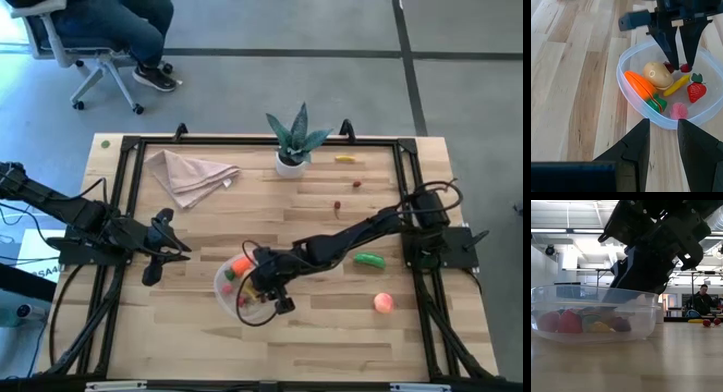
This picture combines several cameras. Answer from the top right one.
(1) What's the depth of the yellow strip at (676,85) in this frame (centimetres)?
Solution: approx. 30 centimetres
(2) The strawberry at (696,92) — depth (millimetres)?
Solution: approx. 284 millimetres
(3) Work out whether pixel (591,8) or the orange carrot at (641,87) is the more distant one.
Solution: pixel (591,8)
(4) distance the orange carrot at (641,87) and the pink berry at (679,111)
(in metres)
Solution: approx. 0.07 metres
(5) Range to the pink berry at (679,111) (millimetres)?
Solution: approx. 268 millimetres
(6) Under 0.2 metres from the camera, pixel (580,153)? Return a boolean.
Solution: false
